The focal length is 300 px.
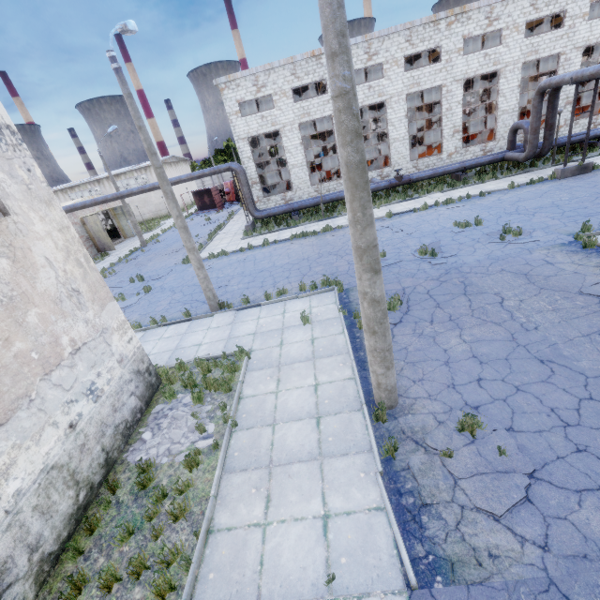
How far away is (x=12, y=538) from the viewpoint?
461 centimetres

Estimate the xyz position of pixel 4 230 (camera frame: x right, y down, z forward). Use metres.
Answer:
(-5.37, -1.27, 5.45)

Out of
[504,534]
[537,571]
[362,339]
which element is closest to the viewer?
[537,571]

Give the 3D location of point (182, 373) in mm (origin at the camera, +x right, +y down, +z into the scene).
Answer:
(-3643, 2279, 9289)

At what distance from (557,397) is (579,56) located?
105 feet

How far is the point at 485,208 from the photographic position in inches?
644

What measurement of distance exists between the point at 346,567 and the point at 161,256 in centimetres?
2475

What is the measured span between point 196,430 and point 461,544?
18.1 ft

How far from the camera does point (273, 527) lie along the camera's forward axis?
489 cm

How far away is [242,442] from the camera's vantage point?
255 inches

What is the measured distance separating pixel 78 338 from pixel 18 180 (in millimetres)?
3336

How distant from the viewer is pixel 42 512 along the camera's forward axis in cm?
511

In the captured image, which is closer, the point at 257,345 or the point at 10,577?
the point at 10,577

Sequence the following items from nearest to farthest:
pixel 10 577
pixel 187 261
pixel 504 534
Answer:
pixel 504 534 → pixel 10 577 → pixel 187 261

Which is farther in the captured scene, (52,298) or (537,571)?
(52,298)

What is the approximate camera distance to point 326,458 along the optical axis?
571 centimetres

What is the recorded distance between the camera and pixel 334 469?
5.50 metres

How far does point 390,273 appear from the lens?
39.6 ft

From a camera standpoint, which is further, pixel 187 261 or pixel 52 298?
pixel 187 261

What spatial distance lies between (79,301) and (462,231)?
49.4 feet

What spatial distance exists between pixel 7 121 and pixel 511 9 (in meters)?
32.1

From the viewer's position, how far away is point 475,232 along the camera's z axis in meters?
13.8

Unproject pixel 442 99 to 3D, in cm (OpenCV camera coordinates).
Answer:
(1168, -1646, 2467)
